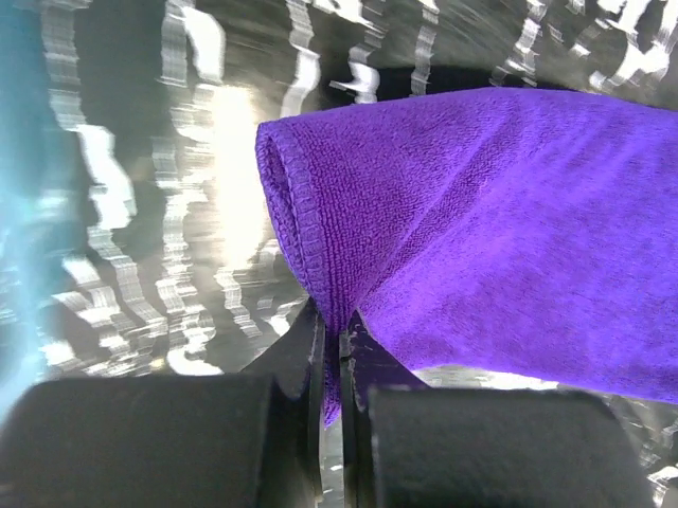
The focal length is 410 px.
Looking at this photo, what's the depth of point (224, 59) (mm)?
=> 180 mm
Looking at this photo, what's the depth of point (109, 260) (mm)?
=> 226 mm
Looking at this photo, what's the depth of point (300, 161) (mm)?
=> 127 mm
